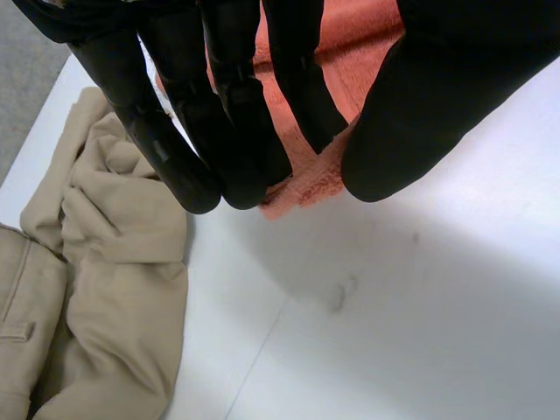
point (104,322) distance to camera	24.2 cm
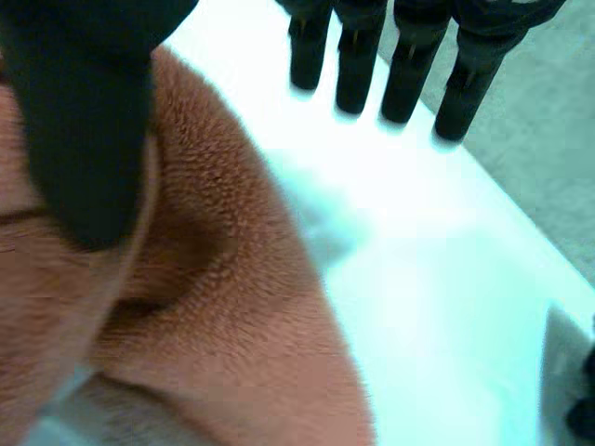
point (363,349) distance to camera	19.9 cm
